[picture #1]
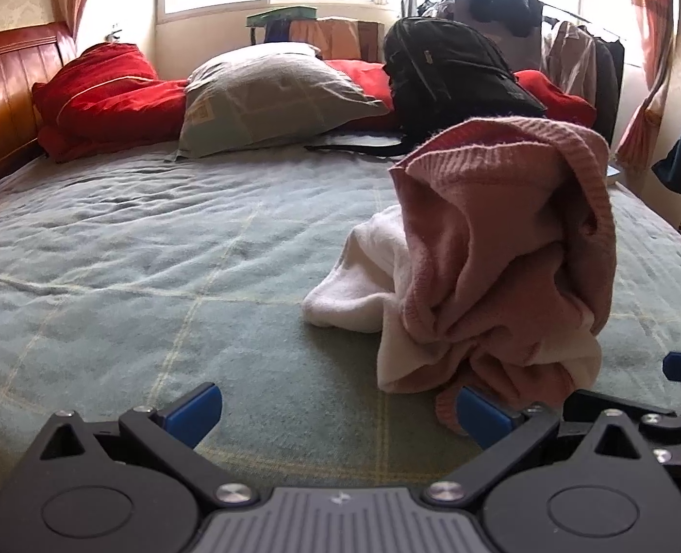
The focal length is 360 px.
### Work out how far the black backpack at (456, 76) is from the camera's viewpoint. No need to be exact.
64 cm

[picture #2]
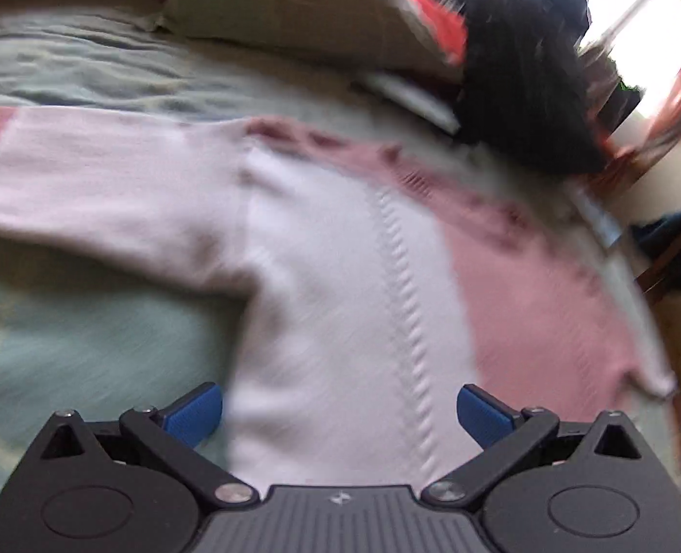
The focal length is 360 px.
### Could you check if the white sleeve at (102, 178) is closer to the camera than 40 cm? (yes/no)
Yes

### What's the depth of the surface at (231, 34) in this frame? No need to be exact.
36 cm

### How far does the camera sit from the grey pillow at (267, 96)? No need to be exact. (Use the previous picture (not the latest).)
70 cm

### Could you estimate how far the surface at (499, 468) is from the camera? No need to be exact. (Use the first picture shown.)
6 cm

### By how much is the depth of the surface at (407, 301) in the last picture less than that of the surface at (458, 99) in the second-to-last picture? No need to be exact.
40 cm

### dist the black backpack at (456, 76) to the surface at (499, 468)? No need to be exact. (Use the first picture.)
77 cm

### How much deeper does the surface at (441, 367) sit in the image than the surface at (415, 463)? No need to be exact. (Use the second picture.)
5 cm

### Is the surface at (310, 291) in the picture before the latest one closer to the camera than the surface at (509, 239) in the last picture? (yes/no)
Yes

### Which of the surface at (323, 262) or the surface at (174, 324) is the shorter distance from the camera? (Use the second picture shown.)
The surface at (174, 324)

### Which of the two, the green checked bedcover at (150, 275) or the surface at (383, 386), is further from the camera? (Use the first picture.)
The green checked bedcover at (150, 275)

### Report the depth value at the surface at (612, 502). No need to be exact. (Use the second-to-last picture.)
4 cm

